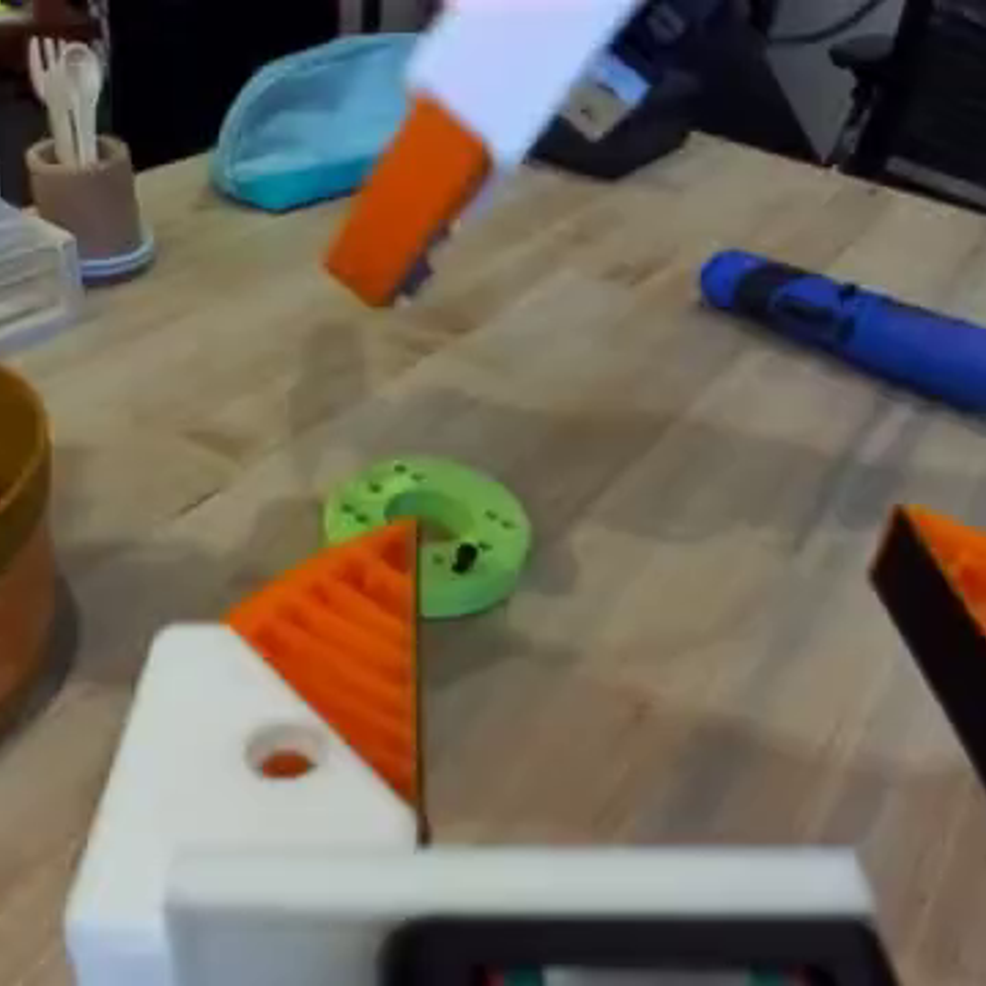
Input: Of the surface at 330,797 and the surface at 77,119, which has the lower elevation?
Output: the surface at 77,119
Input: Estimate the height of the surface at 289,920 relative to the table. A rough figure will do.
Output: around 0.19 m
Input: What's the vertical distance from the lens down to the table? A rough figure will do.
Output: around 0.28 m
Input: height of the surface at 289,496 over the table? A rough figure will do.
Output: around 0.00 m
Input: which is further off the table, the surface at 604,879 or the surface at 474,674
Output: the surface at 604,879
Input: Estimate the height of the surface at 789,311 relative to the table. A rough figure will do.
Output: around 0.02 m
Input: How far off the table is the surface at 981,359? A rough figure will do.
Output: around 0.04 m
